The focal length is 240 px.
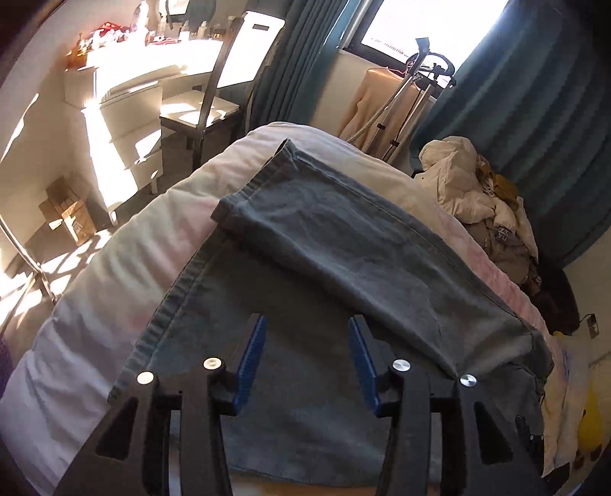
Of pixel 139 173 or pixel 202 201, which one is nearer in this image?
pixel 202 201

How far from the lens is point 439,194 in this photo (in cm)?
85.7

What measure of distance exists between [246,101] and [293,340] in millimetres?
1163

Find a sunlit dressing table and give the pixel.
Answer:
(153, 57)

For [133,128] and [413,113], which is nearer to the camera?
[133,128]

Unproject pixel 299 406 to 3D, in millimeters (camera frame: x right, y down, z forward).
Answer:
(-5, 133, 183)

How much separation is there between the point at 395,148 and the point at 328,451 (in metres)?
1.246

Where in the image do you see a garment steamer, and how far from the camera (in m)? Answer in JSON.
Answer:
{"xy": [416, 76], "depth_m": 0.780}

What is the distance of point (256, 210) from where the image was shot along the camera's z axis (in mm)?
256

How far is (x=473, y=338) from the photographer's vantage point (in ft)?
1.026

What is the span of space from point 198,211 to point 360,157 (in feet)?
1.097

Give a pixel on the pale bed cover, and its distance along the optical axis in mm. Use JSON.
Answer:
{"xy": [115, 267], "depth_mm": 182}

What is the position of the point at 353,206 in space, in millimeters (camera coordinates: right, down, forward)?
(70, -78, 326)

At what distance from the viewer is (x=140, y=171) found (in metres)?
0.777

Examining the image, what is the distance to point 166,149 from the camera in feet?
3.936

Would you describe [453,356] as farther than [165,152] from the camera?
No

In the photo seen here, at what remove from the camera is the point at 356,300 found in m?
0.246

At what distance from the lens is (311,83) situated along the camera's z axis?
114.2 centimetres

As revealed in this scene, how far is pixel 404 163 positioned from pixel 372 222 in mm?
1223

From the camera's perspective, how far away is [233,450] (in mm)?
141

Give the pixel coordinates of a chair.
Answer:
(244, 50)
